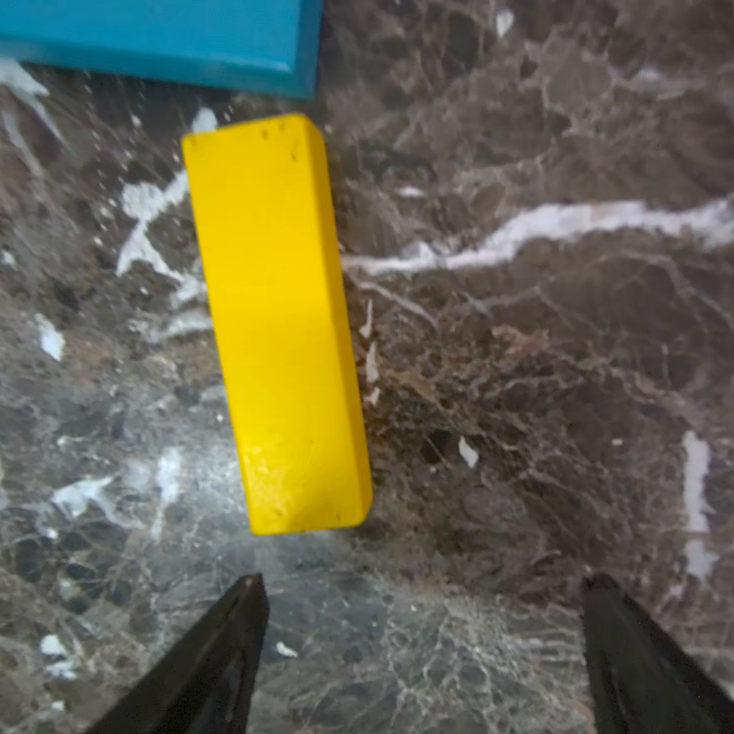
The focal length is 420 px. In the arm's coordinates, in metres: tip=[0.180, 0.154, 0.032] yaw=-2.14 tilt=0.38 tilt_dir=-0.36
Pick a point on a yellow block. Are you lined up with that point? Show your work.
Yellow block: at (257, 165)
Spot straight below the gripper: (431, 543)
Offset right in the picture ≈ -0.038 m
Offset up in the picture ≈ 0.091 m
Picture right, in the arm's axes = (cos(yaw), sin(yaw)) = (cos(-2.14), sin(-2.14)) = (-0.539, -0.842)
Picture up, in the arm's axes = (-sin(yaw), cos(yaw)) = (0.842, -0.539)
Move = offset right * picture right + offset up * picture up = -0.038 * (-0.539, -0.842) + 0.091 * (0.842, -0.539) = (0.097, -0.017) m
Goal = tip + move = (0.180, 0.154) + (0.097, -0.017) = (0.277, 0.137) m
Distance to move = sqrt(0.097^2 + (-0.017)^2) = 0.098 m
Lined up (within 0.02 m)? 0.098 >= 0.02, so no
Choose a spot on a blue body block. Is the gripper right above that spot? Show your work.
Blue body block: at (232, 38)
Spot straight below the gripper: (431, 543)
Offset right in the picture ≈ -0.042 m
Offset up in the picture ≈ 0.116 m
Picture right, in the arm's axes = (cos(yaw), sin(yaw)) = (cos(-2.14), sin(-2.14)) = (-0.539, -0.842)
Picture up, in the arm's axes = (-sin(yaw), cos(yaw)) = (0.842, -0.539)
Move = offset right * picture right + offset up * picture up = -0.042 * (-0.539, -0.842) + 0.116 * (0.842, -0.539) = (0.120, -0.027) m
Goal = tip + move = (0.180, 0.154) + (0.120, -0.027) = (0.300, 0.127) m
Distance to move = sqrt(0.120^2 + (-0.027)^2) = 0.123 m
Lined up (within 0.02 m)? 0.123 >= 0.02, so no
